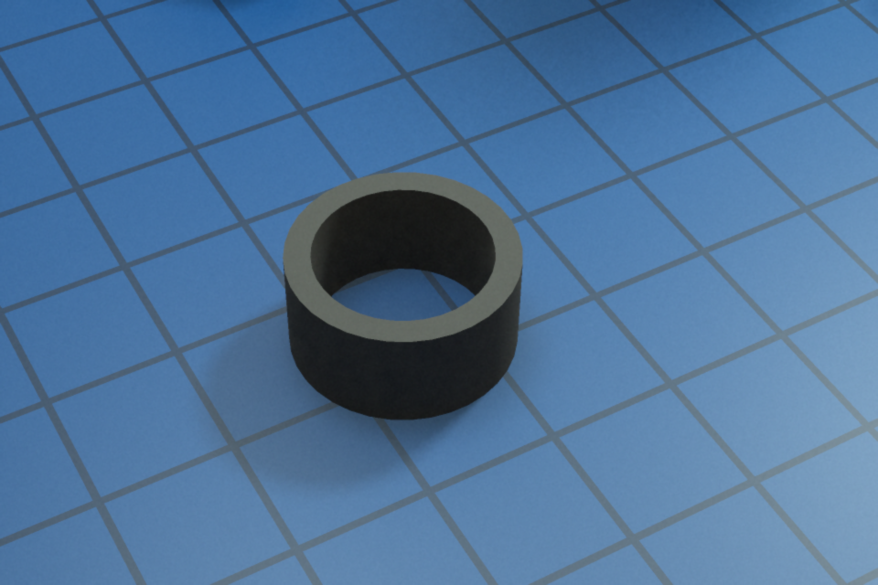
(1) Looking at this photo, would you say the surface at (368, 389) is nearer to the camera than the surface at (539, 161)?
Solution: Yes.
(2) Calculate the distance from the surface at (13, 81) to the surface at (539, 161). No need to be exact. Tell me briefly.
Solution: Just about 27 cm.
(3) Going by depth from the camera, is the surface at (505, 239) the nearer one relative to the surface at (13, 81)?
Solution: Yes.
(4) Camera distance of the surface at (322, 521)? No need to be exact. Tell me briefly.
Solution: It's 66 cm away.
